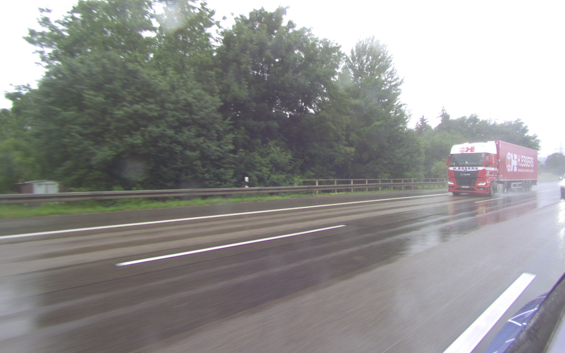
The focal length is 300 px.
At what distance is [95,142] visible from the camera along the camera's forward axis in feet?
45.9

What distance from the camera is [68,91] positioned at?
13033 millimetres

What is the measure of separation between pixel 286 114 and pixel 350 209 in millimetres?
14157

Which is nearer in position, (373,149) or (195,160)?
(195,160)

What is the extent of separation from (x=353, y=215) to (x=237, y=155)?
1109cm

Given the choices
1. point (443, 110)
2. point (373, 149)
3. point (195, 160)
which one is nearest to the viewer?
point (195, 160)

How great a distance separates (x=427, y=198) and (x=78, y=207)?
17.7 meters

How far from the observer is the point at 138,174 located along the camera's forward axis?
592 inches

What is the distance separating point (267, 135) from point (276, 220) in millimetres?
15706

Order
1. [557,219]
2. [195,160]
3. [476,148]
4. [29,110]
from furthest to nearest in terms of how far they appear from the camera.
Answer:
[476,148] > [195,160] > [29,110] > [557,219]

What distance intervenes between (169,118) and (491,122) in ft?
283

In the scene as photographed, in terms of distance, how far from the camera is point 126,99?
1351cm

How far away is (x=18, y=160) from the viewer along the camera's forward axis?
1268cm

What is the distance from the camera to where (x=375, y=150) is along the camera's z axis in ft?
109

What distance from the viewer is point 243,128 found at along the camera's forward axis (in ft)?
71.4

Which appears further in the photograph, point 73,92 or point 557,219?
point 73,92

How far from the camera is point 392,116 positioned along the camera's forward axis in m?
33.0

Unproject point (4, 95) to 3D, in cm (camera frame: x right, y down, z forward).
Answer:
(-1912, -540, 2018)

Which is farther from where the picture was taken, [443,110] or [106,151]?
[443,110]

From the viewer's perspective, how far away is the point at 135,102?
1560 cm

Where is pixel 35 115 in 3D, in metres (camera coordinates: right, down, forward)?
(-10.67, -2.51, 12.67)

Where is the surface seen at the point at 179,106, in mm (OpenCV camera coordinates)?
(-5674, -3667, 16182)

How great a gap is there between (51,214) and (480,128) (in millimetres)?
89073
